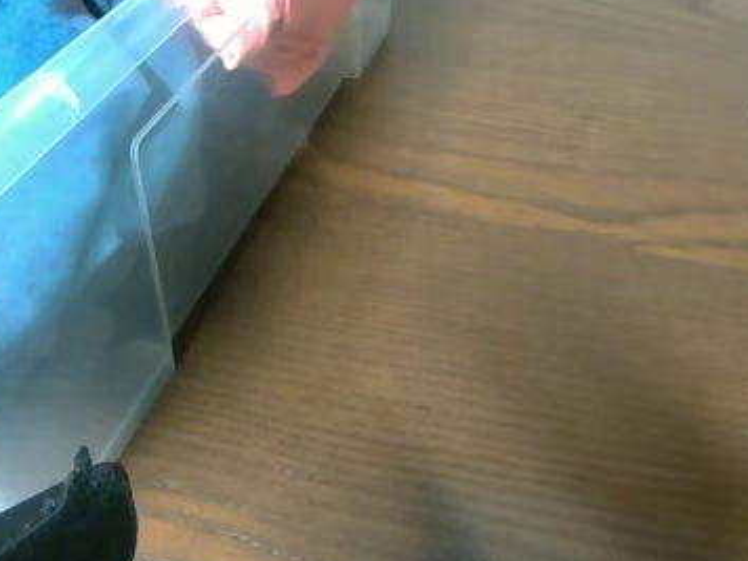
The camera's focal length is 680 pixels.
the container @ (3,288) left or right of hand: left
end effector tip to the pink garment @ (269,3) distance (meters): 0.221
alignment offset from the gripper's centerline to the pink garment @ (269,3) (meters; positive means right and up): [-0.075, 0.058]
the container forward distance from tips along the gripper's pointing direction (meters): 0.060
